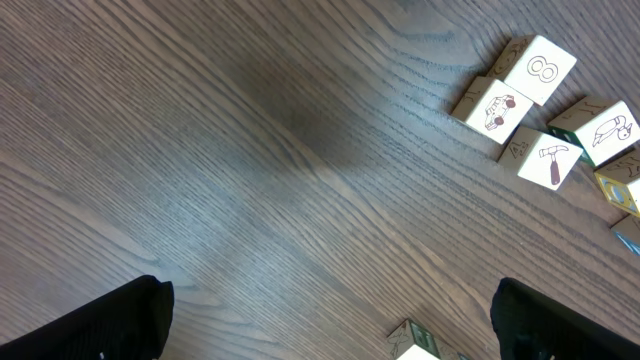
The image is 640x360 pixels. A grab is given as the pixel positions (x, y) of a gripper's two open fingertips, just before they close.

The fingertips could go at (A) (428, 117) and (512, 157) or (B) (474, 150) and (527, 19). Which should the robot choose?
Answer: B

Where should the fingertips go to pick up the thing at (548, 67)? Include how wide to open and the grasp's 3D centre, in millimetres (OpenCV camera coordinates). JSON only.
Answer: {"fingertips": [[468, 64], [530, 113]], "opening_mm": 56, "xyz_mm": [119, -61, 215]}

